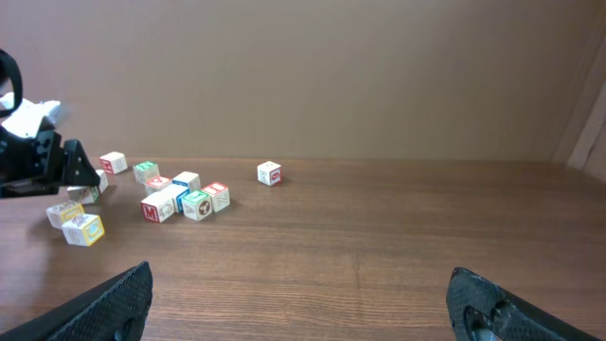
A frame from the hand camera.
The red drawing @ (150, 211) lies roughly 39 centimeters from the fingertips.
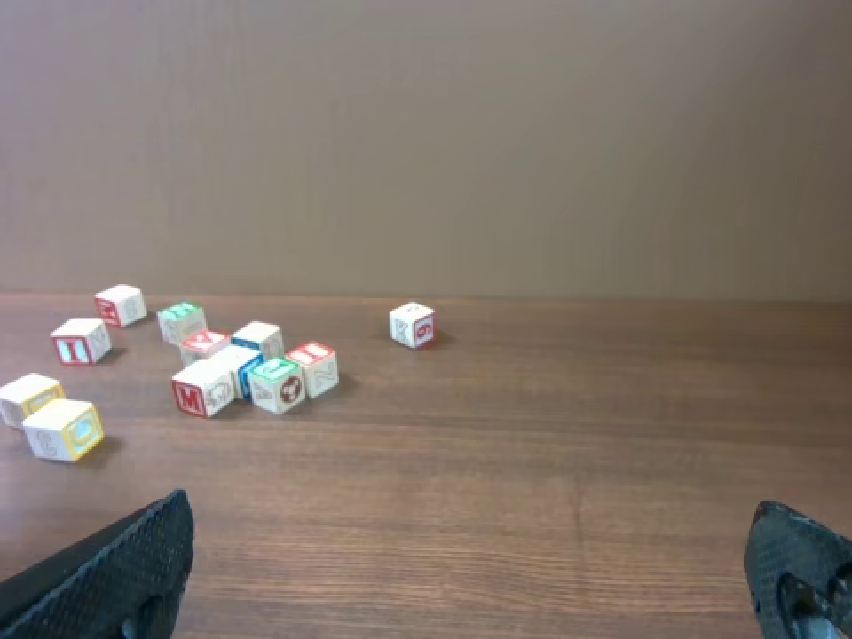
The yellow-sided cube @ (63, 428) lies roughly 39 centimeters from the fingertips.
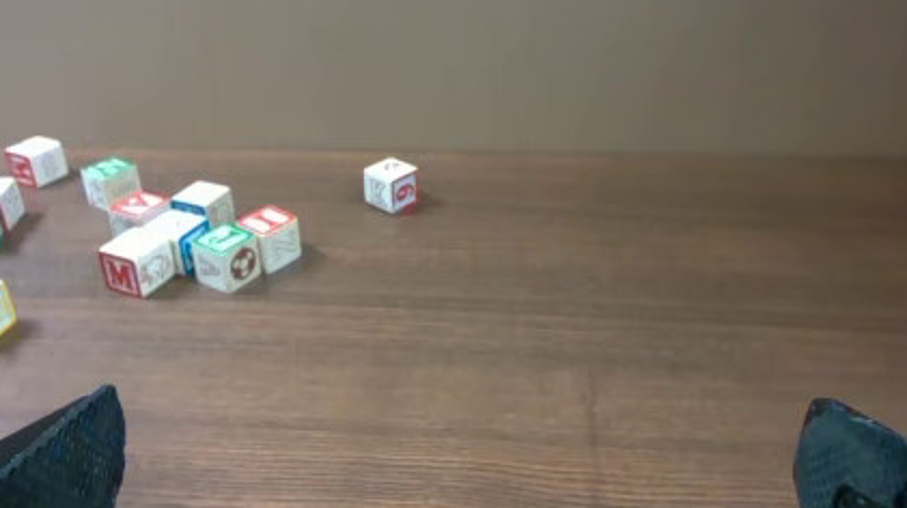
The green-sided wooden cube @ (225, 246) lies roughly 36 centimeters from the fingertips.
